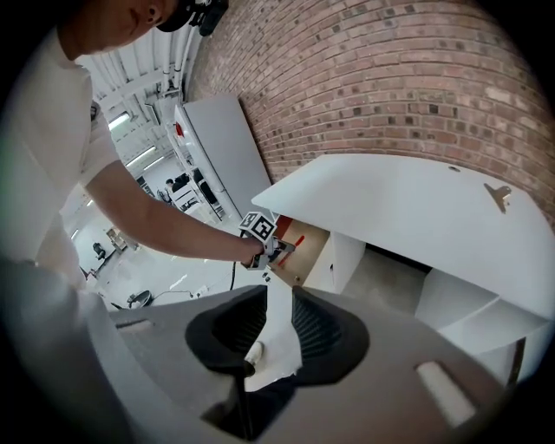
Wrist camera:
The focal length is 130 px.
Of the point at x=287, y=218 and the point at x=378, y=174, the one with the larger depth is the point at x=287, y=218.
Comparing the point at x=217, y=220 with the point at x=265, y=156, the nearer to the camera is the point at x=265, y=156.
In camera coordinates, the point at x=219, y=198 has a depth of 1.46 meters.
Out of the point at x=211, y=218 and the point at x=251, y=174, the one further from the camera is the point at x=211, y=218.
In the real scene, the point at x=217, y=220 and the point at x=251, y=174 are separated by 1.75 meters, point to point.
